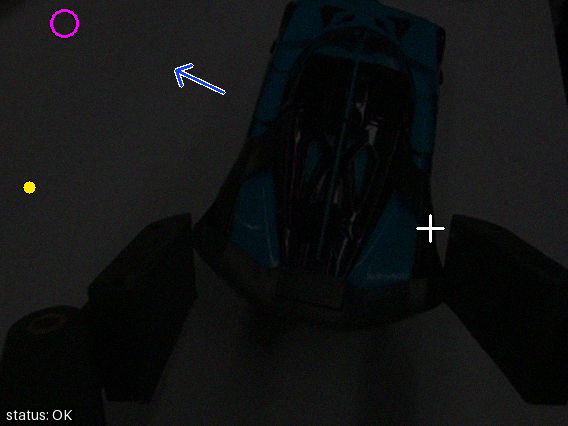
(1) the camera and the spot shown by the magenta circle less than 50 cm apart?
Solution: yes
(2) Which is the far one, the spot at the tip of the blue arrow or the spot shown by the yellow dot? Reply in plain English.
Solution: The farther one is the spot at the tip of the blue arrow.
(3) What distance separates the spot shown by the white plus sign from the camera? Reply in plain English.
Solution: The depth is 9.3 cm.
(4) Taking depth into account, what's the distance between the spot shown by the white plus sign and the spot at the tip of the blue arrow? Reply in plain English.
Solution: Around 13.9 cm.
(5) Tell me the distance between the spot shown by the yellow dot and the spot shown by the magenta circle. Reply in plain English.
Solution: The distance is about 9.4 cm.
